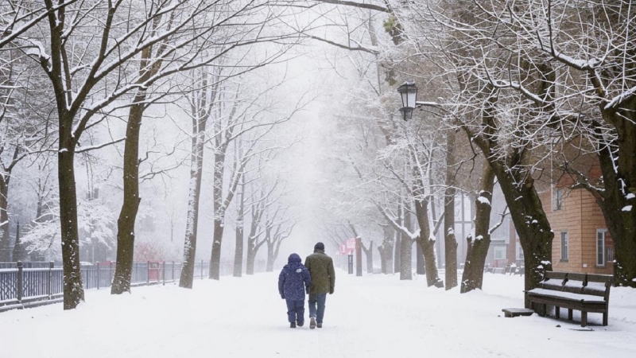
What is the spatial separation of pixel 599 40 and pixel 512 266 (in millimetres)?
40567

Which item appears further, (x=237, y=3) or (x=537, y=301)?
(x=237, y=3)

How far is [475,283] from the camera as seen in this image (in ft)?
71.1

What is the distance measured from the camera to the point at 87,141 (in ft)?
114

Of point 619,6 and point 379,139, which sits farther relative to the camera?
point 379,139

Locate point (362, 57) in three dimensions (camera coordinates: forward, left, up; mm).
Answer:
(30891, -1935, 5222)

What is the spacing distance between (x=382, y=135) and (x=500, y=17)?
24687mm

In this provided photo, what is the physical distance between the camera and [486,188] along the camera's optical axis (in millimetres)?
21125

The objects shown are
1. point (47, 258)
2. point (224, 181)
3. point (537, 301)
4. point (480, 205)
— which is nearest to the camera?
point (537, 301)

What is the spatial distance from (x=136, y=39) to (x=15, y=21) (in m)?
8.14

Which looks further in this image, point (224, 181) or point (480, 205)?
point (224, 181)

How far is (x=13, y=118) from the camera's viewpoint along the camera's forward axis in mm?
25469

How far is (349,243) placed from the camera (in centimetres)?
5481

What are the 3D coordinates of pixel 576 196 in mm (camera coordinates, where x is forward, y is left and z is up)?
(36000, -12990, -858)

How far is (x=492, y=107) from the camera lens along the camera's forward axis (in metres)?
14.6

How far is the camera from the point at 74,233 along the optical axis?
1383 centimetres

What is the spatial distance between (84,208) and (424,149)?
23.5 metres

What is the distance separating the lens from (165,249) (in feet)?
243

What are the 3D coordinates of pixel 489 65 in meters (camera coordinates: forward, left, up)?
(16.36, -3.91, 2.58)

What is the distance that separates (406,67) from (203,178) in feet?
78.3

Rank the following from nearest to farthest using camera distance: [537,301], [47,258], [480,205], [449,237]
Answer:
[537,301], [480,205], [449,237], [47,258]

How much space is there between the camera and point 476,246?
827 inches

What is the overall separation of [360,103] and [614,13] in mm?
20816
